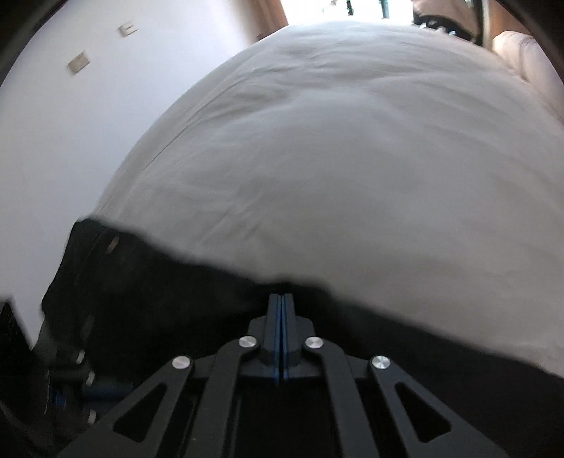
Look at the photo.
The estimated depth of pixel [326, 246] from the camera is fifteen centimetres.
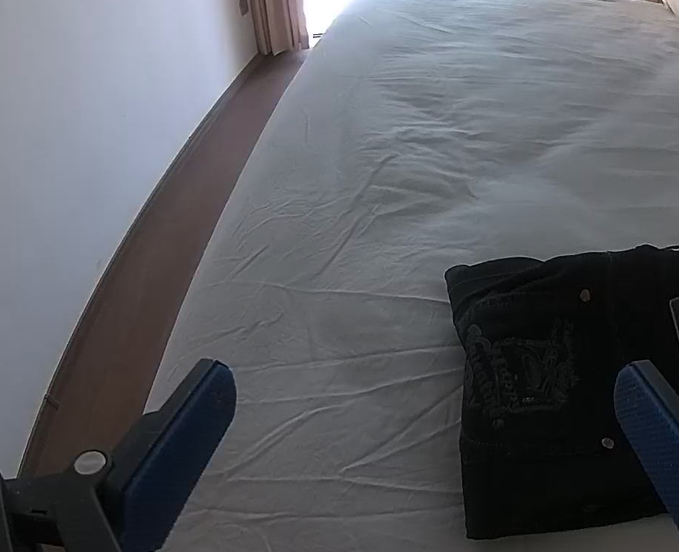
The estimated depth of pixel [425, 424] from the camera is thirty-three centimetres.
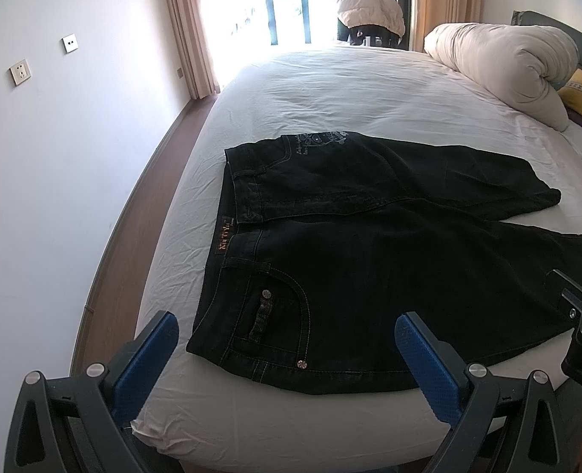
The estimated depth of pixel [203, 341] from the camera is twenty-four centimetres.
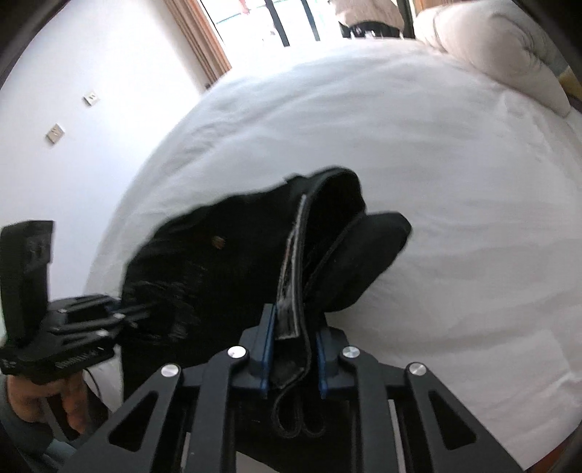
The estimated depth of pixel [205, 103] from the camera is sixty-seven centimetres.
